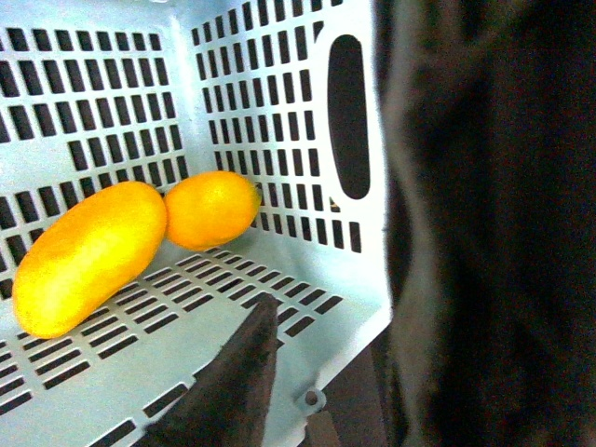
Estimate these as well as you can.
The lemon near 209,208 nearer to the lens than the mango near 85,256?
no
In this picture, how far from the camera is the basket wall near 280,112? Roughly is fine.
Roughly 28 cm.
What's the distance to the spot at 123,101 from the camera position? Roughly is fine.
Looks like 29 cm.
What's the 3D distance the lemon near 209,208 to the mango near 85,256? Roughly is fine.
Roughly 10 cm in a straight line.
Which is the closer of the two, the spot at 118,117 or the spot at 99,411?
It's the spot at 99,411.
